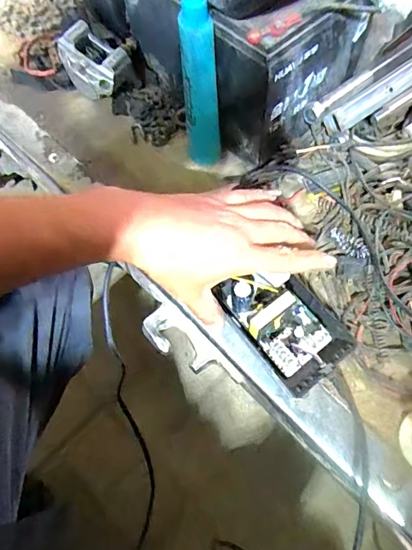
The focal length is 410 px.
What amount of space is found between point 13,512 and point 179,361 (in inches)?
14.17

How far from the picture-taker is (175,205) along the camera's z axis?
0.317 meters

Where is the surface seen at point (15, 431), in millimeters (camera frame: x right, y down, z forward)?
(-162, 135, 377)

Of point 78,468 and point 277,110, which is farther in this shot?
point 78,468

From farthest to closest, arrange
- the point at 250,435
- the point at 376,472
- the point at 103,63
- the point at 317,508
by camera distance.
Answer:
1. the point at 250,435
2. the point at 317,508
3. the point at 103,63
4. the point at 376,472

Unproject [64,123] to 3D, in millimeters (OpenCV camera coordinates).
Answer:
(-172, -187, 519)

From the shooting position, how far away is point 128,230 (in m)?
0.301

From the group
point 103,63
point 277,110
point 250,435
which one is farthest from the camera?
point 250,435

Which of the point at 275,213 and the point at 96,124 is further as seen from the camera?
the point at 96,124

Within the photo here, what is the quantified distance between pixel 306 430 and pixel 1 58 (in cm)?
59.6

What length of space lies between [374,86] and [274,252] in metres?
0.294

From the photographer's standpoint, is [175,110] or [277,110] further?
[175,110]

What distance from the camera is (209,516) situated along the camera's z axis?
62.8 cm

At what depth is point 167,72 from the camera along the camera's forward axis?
1.658 ft

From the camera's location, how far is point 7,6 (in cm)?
60.3

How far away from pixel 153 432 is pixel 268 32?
1.959 ft

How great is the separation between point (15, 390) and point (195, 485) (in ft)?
1.260

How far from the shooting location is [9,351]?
14.91 inches

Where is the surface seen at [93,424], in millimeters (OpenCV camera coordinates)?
(-172, 232, 667)

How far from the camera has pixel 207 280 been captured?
1.041 ft

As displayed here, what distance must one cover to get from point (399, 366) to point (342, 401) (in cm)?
6.6

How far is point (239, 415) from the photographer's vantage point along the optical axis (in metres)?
0.673

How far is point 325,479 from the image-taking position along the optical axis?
0.606m
